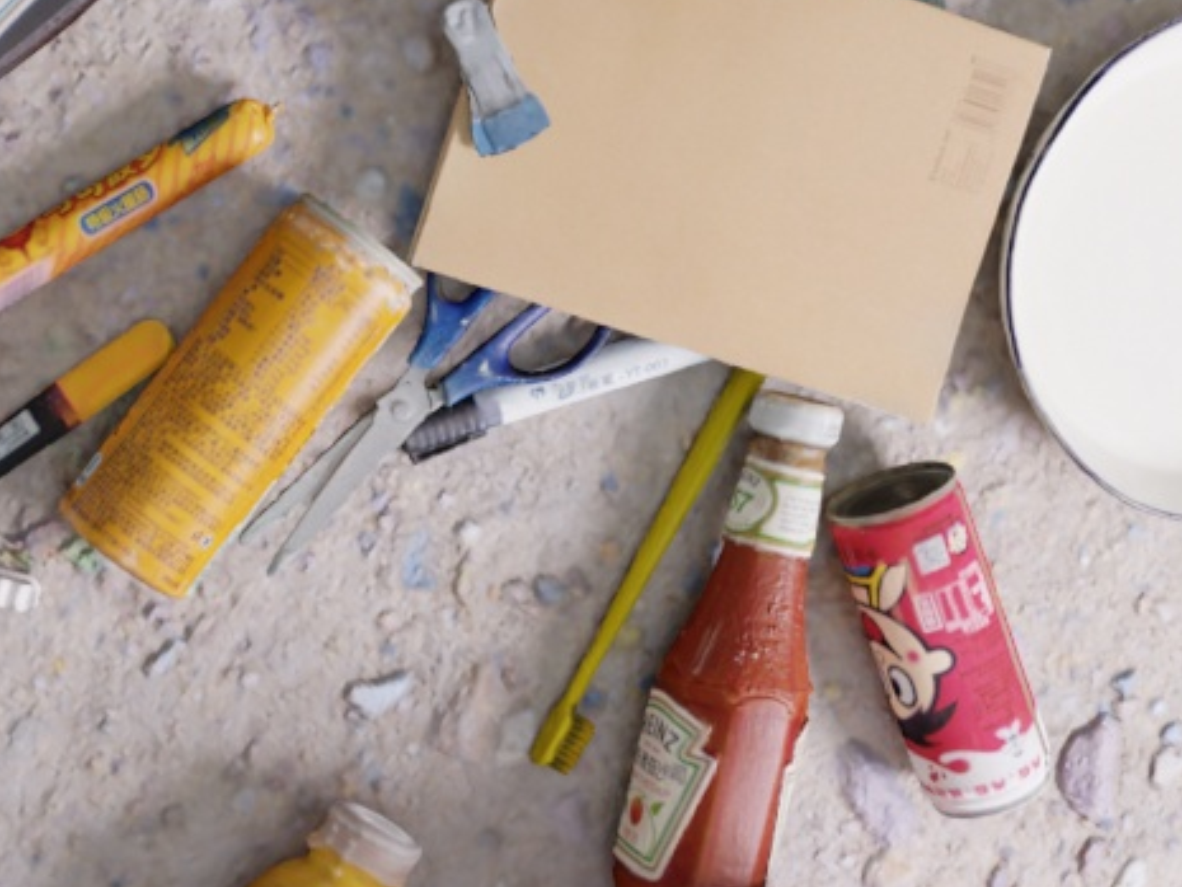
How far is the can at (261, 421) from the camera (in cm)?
83.4
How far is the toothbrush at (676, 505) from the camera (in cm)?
90.0
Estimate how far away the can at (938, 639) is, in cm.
91.0
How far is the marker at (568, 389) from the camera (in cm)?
88.1
